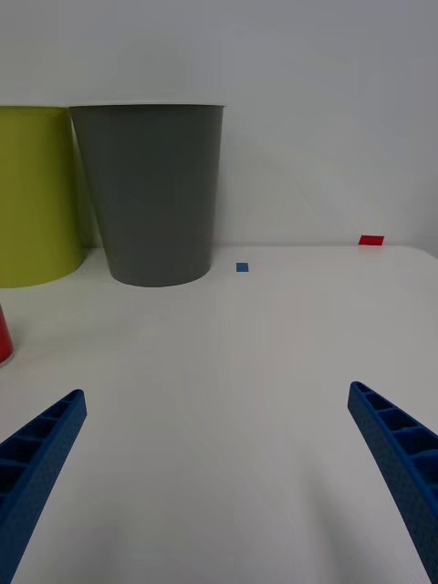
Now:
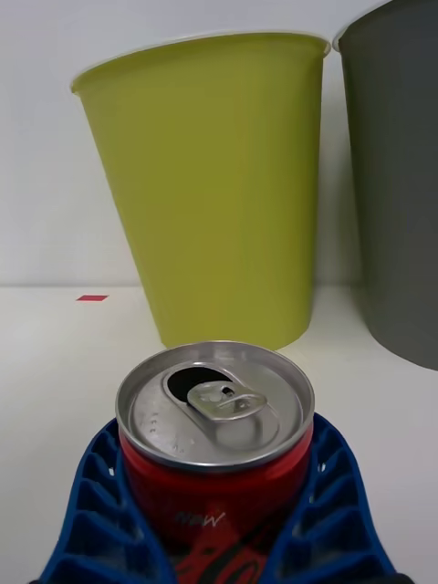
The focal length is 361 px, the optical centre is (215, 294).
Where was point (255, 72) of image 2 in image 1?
[14, 124]
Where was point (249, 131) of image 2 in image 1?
[14, 154]
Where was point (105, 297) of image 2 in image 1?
out of view
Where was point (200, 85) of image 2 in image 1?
out of view
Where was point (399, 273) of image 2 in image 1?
[106, 234]
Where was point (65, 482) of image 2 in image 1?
out of view
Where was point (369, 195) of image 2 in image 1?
[89, 193]
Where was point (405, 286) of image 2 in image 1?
[109, 241]
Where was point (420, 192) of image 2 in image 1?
[103, 194]
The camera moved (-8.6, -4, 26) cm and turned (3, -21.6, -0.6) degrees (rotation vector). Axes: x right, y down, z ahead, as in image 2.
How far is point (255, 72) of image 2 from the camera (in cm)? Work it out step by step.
Match in image 1: (14, 124)
Lens distortion: small
Without the rotation = (14, 124) rotated by (-3, 21.6, 0.6) degrees = (171, 164)
Disparity in y = 164 - 72 = 92 px
Pixels from centre = 164 - 294 = -130 px
Depth = (focal length × move down - pixels from centre × move ahead) / disparity = (361 × (-4) - (-130) × 26) / 92 = (-1444 - (-3380)) / 92 = 1936 / 92 = 21.0 cm
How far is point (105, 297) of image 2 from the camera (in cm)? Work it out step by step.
Match in image 1: out of view, so can't triangulate
Estimated depth ≈ 51.1 cm
